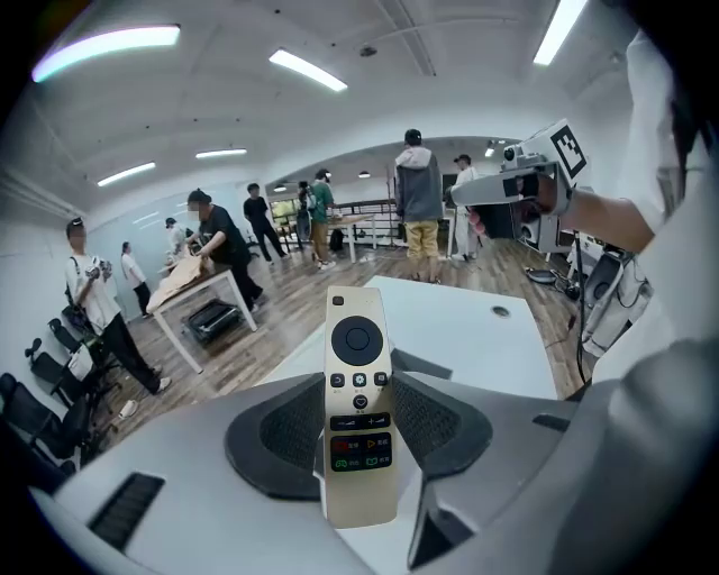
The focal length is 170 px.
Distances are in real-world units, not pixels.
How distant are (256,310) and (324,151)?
147.00 inches

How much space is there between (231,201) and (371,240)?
427.3 centimetres

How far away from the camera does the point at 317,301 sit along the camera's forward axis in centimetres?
207.3

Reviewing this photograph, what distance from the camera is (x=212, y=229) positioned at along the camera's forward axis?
53.07 inches

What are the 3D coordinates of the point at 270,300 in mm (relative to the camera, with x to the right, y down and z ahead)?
(-1242, 142, 2207)

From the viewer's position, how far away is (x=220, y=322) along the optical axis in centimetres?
157.6

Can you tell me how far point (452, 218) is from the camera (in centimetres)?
259.8

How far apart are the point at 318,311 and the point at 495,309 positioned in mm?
1718

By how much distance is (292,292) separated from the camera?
2350 millimetres

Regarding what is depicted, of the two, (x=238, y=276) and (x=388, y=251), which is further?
(x=388, y=251)

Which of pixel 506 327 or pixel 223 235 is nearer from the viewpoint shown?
pixel 506 327

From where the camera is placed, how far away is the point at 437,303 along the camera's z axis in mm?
485

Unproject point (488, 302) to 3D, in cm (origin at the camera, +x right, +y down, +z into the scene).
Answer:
(39.6, 3.8, 45.0)

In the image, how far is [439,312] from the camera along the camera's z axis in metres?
0.445

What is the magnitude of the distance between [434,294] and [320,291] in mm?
1931

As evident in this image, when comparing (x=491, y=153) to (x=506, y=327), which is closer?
(x=506, y=327)

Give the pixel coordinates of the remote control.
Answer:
(361, 405)

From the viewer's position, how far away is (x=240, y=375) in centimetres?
116.2
